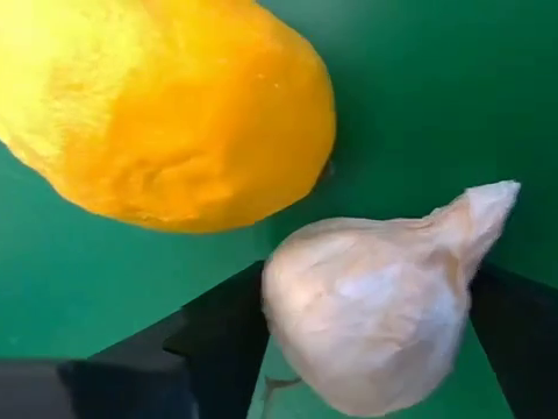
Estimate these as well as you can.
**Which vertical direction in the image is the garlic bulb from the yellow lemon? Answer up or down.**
down

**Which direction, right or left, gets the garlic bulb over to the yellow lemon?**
left

